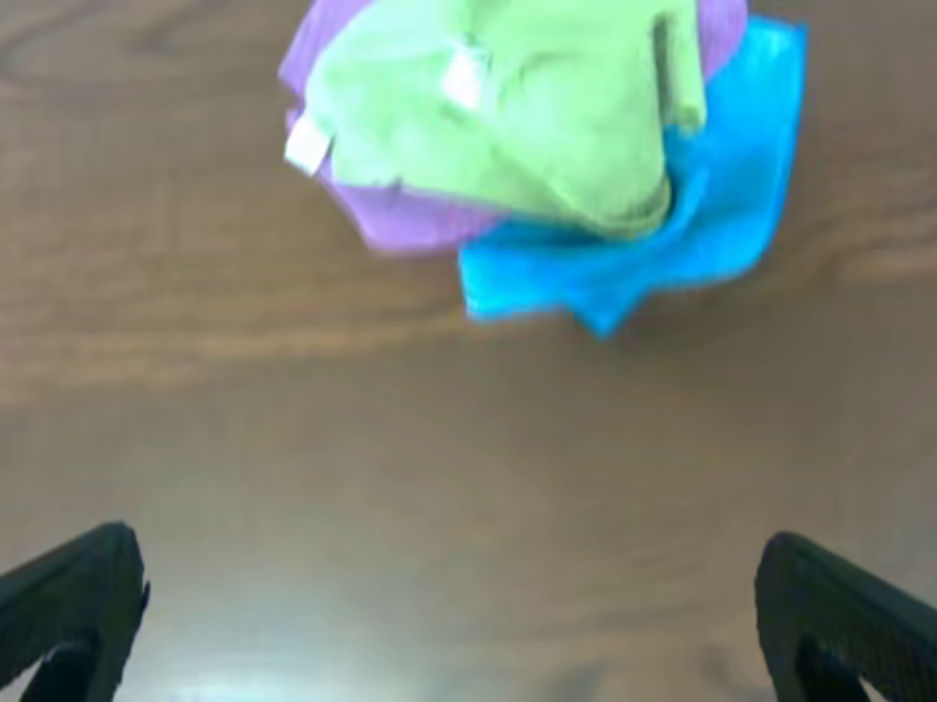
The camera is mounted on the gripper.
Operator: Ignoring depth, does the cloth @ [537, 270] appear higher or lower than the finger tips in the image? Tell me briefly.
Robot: In the image, the cloth @ [537, 270] appears higher than the finger tips.
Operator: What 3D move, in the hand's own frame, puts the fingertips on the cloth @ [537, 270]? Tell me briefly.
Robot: You'd move 5.1cm right, 3.6cm down and 26.9cm forward.
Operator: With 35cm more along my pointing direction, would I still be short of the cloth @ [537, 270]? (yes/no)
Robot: No
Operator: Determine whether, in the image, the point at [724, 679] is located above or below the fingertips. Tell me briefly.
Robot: In the image, the point at [724, 679] is below the fingertips.
